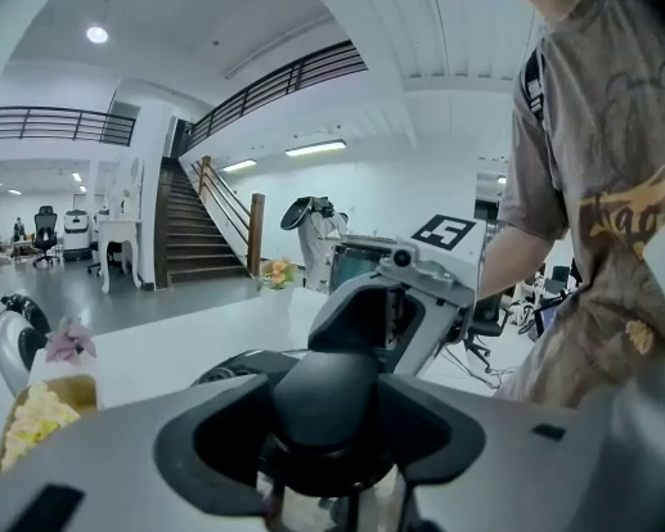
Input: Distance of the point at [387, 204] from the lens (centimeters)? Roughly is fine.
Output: 307 cm.
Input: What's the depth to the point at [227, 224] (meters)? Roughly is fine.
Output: 3.28 m.
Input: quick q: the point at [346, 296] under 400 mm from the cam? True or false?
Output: True.
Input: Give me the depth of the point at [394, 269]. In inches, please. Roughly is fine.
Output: 8 in.
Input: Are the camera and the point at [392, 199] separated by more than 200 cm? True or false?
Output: True.
